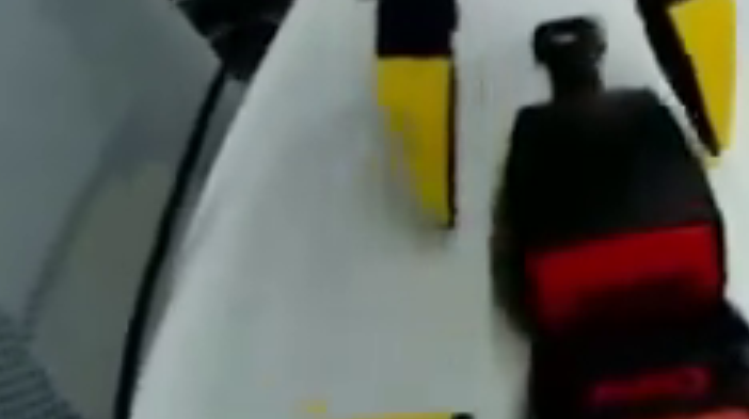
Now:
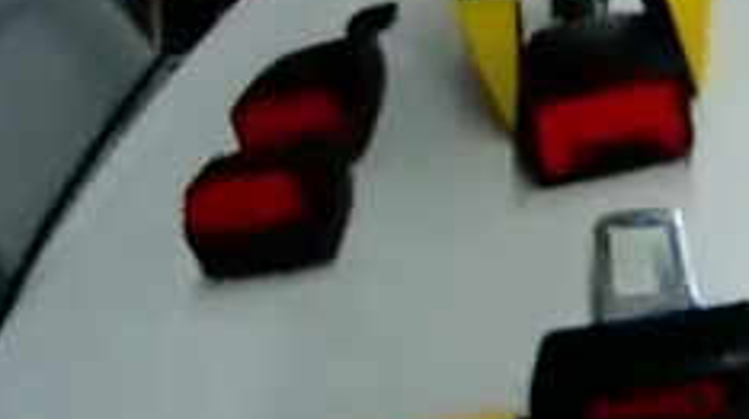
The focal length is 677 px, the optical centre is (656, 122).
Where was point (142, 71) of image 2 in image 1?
[210, 81]
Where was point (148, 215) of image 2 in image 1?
[339, 377]
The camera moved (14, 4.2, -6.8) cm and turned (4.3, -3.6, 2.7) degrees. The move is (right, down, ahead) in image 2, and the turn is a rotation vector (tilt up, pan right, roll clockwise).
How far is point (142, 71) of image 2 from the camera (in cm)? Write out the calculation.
Match in image 1: (210, 81)
Lens distortion: too large to triangulate
Depth by eye ~ 33.5 cm
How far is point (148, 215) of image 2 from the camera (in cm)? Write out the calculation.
Match in image 1: (339, 377)
Lens distortion: too large to triangulate
Depth by eye ~ 21.9 cm
